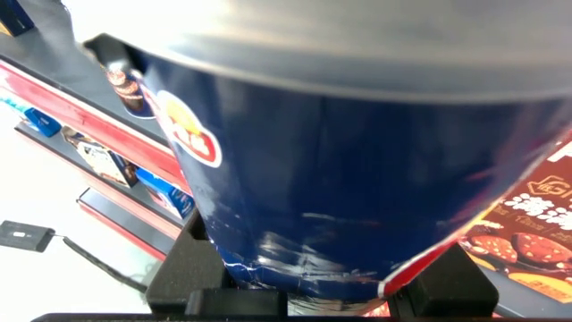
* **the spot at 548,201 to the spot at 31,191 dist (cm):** 163.3
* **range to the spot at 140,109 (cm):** 32.1
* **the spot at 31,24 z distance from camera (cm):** 41.4
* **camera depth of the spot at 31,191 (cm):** 124.0
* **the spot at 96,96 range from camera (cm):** 34.8
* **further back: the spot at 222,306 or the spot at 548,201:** spot at 548,201
